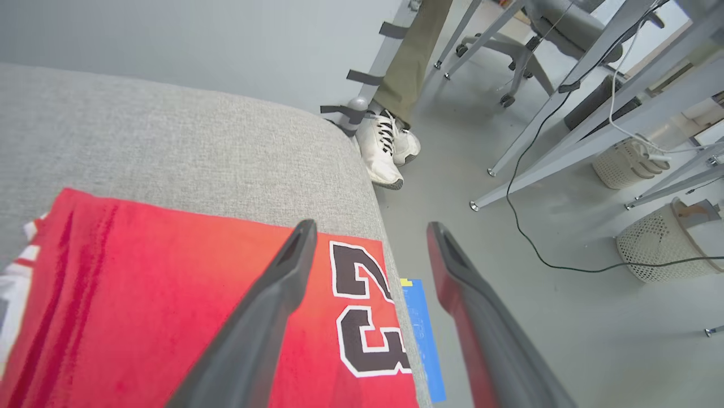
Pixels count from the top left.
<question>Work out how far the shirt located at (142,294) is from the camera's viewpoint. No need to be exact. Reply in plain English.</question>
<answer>The z-distance from the camera to the shirt located at (142,294) is 165 mm.</answer>
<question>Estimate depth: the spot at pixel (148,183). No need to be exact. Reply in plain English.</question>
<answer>The spot at pixel (148,183) appears at a camera distance of 203 mm.</answer>
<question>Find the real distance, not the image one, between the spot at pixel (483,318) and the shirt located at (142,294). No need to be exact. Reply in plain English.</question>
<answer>distance from the spot at pixel (483,318) to the shirt located at (142,294) is roughly 191 mm</answer>
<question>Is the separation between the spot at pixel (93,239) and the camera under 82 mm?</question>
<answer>No.</answer>
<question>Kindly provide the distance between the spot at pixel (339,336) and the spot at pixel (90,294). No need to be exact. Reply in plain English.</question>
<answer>The actual distance between the spot at pixel (339,336) and the spot at pixel (90,294) is close to 156 mm.</answer>
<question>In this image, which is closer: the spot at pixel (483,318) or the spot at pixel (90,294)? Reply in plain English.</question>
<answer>Of the two, the spot at pixel (483,318) and the spot at pixel (90,294), the one nearest the camera is the spot at pixel (483,318).</answer>
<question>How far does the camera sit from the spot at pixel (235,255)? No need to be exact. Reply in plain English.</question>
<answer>The spot at pixel (235,255) lies at roughly 203 mm from the camera.</answer>
